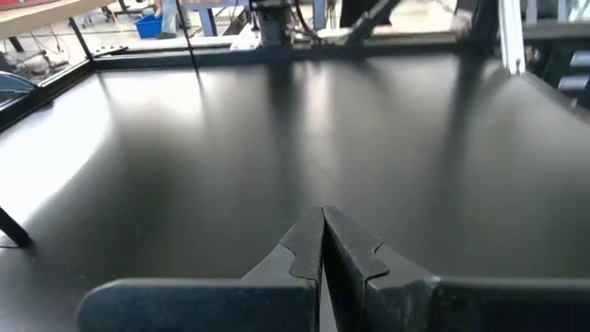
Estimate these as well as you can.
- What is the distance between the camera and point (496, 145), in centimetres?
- Point (496, 145) sits about 29.4 centimetres away.
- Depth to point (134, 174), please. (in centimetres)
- About 30.2 centimetres.
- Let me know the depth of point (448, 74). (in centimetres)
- It's 43.7 centimetres away.
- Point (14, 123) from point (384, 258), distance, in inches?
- Just about 22.0 inches.
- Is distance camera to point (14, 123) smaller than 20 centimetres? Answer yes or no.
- No.
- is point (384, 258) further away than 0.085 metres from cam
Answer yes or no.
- No.
